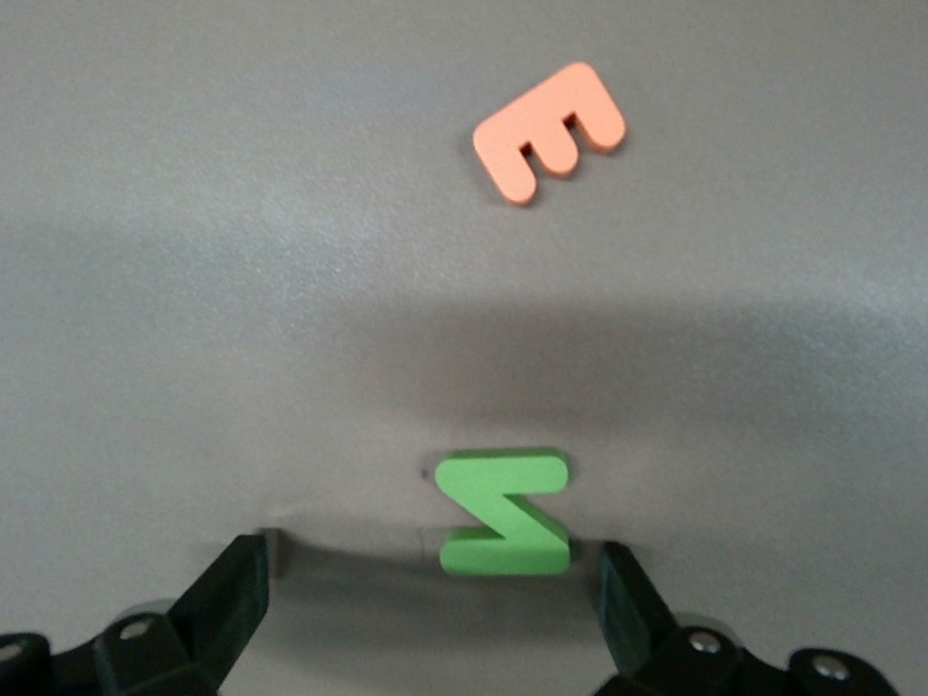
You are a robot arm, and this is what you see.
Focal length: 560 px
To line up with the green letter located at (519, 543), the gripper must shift right.
